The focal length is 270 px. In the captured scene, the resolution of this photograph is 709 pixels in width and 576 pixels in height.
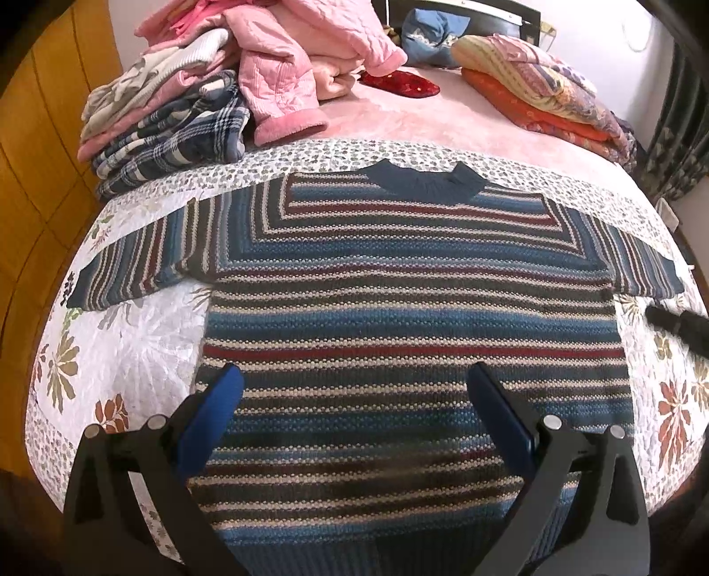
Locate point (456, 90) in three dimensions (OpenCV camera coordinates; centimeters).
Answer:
(35.6, -71.2, 72.2)

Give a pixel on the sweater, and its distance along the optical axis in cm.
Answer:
[412, 319], 26.1 cm

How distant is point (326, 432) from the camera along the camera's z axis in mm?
207

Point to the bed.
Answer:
[398, 120]

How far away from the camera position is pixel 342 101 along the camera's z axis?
0.614m

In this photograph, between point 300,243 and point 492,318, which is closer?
point 492,318

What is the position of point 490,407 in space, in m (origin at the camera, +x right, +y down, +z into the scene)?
(0.053, 0.045, 0.090)

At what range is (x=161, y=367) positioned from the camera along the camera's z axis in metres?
0.239

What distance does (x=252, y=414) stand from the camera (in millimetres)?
213

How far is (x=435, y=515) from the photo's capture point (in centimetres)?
16.3

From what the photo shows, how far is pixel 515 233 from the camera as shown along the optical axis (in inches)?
12.79

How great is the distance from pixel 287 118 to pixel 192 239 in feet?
0.942

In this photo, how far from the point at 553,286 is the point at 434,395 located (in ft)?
0.708

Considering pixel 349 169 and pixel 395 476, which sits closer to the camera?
pixel 395 476

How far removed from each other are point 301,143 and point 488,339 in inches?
18.41

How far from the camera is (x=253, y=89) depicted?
1.374 feet

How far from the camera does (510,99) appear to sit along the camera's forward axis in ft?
1.864

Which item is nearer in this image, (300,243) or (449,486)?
(449,486)

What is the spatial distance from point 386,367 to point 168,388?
0.757ft
